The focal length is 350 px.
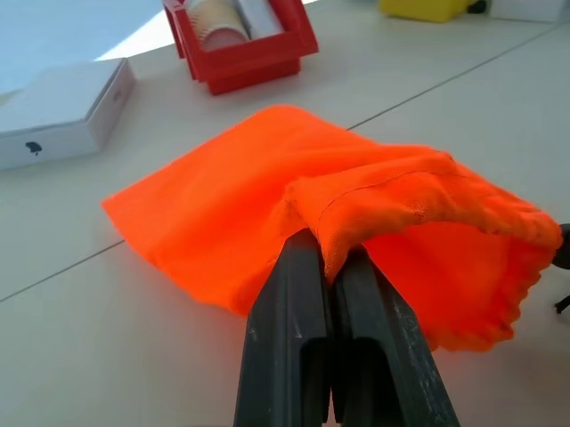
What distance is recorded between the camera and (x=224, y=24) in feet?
1.131

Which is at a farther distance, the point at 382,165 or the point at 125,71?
the point at 125,71

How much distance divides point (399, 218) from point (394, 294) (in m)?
0.018

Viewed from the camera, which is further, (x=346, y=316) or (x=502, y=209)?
(x=502, y=209)

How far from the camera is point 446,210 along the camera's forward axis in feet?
0.277

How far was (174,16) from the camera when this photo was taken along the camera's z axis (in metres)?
0.324

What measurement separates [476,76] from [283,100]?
0.174 m

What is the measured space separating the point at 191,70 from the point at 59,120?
12.5cm

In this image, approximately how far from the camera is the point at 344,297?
2.59 inches

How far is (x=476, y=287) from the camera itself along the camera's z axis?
4.59 inches

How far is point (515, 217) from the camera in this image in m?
0.103

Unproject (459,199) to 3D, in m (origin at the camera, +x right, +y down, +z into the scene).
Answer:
(0.045, -0.004, 0.090)

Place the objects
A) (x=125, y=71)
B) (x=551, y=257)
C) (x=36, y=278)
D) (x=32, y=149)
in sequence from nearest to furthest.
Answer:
(x=551, y=257), (x=36, y=278), (x=32, y=149), (x=125, y=71)

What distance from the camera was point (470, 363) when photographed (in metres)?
0.125

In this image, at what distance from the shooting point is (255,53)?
329 millimetres

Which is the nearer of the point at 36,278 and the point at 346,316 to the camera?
the point at 346,316

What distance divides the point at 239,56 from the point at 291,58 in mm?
50

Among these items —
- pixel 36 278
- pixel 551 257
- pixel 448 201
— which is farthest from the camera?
pixel 36 278

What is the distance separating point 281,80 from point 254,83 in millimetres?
29

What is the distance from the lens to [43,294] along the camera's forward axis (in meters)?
0.182

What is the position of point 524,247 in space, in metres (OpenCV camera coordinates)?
(0.078, 0.011, 0.113)

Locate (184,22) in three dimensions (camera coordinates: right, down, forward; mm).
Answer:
(-91, -175, 315)

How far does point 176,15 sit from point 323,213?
316mm
